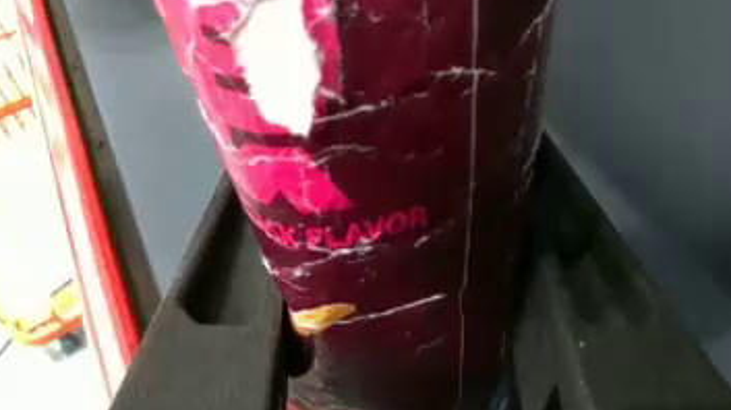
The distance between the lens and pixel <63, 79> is 30 cm.
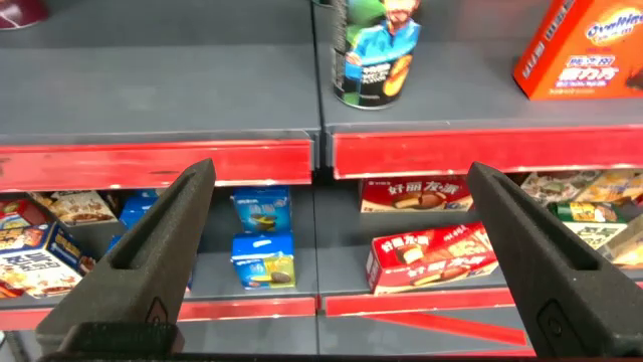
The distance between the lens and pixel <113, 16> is 41 cm.
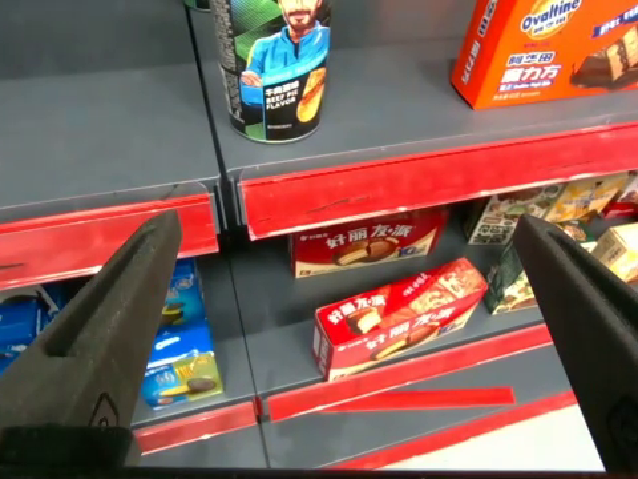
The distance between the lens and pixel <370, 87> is 36 cm.
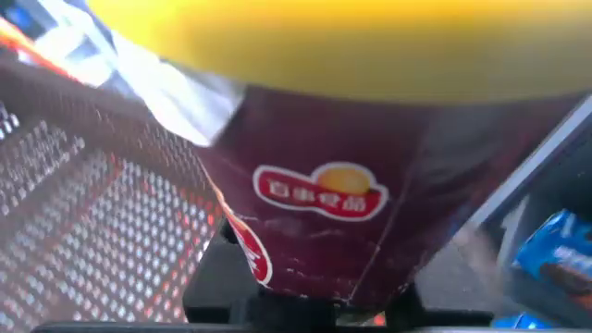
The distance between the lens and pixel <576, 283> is 43 cm.
